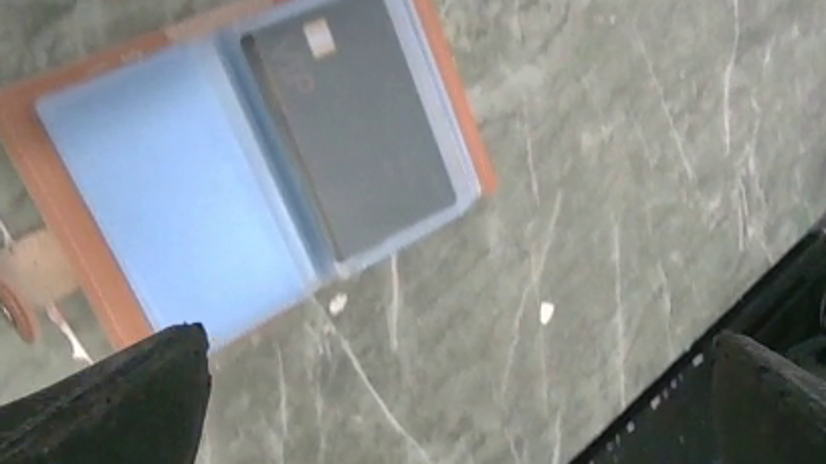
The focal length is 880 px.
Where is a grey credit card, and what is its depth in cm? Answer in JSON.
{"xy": [326, 57], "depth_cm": 30.0}
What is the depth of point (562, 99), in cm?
39.5
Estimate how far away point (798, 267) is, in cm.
52.2
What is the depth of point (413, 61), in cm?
32.0
